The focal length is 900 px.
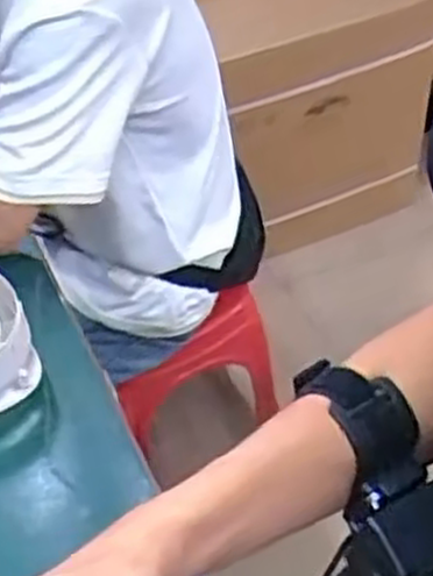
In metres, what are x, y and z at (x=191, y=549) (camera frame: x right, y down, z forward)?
(-0.010, 0.108, 0.372)

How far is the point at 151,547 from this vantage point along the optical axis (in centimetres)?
36.1

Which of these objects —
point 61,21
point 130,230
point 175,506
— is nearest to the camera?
point 175,506

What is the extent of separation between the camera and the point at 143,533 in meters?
0.367

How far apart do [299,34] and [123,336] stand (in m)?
0.678

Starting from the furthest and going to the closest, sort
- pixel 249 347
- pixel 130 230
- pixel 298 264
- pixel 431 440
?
pixel 298 264
pixel 249 347
pixel 130 230
pixel 431 440

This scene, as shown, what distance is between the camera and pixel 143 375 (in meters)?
1.225

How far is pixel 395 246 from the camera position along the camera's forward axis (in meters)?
1.878

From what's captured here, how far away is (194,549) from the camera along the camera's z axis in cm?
37.4

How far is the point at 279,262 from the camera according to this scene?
189.3 cm

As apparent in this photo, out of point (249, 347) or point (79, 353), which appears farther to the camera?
point (249, 347)

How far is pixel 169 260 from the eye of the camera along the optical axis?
1.095m

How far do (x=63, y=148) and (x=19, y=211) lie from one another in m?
0.075

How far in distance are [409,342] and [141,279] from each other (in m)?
0.683

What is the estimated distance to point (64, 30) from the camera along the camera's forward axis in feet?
2.652

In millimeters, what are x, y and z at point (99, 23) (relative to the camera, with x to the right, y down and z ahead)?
(-106, -239, 815)

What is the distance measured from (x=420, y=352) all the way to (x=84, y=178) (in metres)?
0.533

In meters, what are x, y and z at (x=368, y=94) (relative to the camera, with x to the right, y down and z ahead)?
(0.282, -0.360, 1.696)

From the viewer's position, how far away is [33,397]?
83.5 cm

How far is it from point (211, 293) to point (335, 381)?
73.4 cm

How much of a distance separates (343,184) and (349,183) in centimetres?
1.2

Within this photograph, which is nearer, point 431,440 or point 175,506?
point 175,506

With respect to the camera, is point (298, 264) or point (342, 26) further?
point (298, 264)
